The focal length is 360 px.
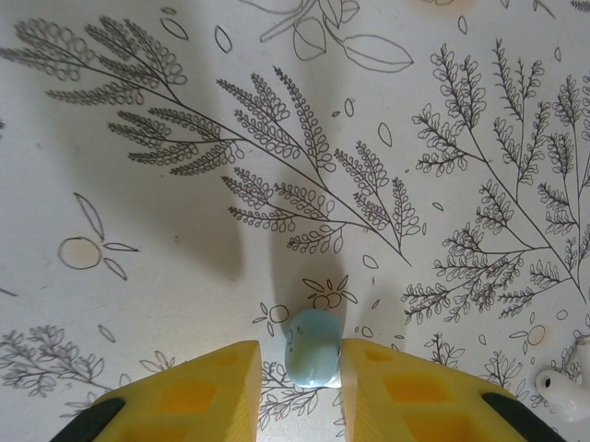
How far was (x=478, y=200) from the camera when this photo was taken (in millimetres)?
115

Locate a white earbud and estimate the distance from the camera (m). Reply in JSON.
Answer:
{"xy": [561, 394], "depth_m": 0.141}

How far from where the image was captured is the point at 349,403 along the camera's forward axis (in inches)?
3.33

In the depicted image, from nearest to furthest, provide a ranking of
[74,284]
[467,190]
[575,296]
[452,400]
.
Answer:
[452,400] → [74,284] → [467,190] → [575,296]

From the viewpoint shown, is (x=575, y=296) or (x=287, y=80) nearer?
(x=287, y=80)

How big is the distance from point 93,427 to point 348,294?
0.232 ft

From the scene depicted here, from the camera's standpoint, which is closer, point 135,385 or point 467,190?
point 135,385

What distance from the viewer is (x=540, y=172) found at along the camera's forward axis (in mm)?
121

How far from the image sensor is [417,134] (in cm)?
10.2

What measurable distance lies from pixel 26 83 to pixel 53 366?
0.064 metres

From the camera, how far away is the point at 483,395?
0.063m

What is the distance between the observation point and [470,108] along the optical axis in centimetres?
10.5

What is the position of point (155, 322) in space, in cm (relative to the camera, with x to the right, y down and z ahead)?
(-3.6, 2.6, 9.1)

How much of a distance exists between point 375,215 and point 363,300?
0.088ft

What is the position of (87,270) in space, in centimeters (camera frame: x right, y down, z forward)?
(-4.9, 1.2, 8.3)

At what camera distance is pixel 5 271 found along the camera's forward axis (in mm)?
78

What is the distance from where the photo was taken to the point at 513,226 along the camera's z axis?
4.82 inches

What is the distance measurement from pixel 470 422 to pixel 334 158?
6.5 cm
